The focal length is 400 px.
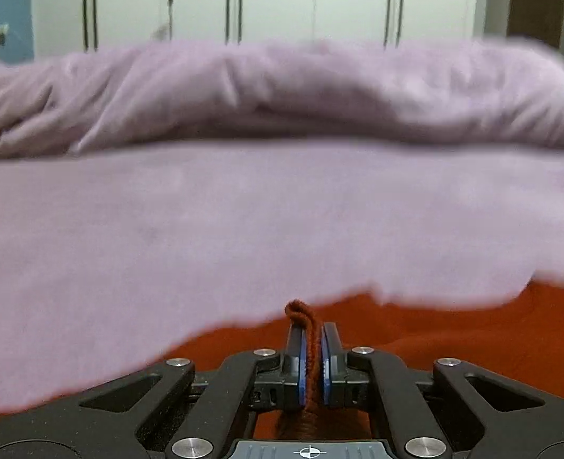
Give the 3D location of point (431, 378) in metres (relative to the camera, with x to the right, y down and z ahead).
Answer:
(0.038, 0.038, 0.090)

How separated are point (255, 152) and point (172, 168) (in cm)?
13.5

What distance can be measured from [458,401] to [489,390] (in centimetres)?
1.2

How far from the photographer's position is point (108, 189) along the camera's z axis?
1.720 ft

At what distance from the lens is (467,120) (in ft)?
2.141

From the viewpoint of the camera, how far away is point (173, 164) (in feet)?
1.936

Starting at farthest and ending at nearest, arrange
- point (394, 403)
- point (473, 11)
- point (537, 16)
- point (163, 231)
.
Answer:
point (537, 16) → point (473, 11) → point (163, 231) → point (394, 403)

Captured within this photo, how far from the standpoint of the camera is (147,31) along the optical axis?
177.7cm

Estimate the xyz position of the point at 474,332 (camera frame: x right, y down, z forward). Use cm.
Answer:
(14.1, 7.6, 26.0)

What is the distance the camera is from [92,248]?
394 millimetres

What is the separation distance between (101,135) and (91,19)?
1.590 meters

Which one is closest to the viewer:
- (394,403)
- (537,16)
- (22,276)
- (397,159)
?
(394,403)

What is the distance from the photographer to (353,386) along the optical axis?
3.81 inches

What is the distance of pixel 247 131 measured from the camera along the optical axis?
2.277 feet

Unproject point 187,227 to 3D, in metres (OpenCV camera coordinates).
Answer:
(-0.105, -0.003, 0.430)

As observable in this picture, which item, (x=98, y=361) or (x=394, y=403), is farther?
(x=98, y=361)

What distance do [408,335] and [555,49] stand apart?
326.3cm

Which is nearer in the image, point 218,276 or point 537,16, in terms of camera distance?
point 218,276

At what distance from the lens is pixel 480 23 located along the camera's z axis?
1697mm

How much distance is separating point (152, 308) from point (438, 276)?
0.844 ft

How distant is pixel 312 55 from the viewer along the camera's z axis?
0.659m

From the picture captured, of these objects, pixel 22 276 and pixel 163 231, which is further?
pixel 163 231

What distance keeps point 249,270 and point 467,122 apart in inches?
20.68
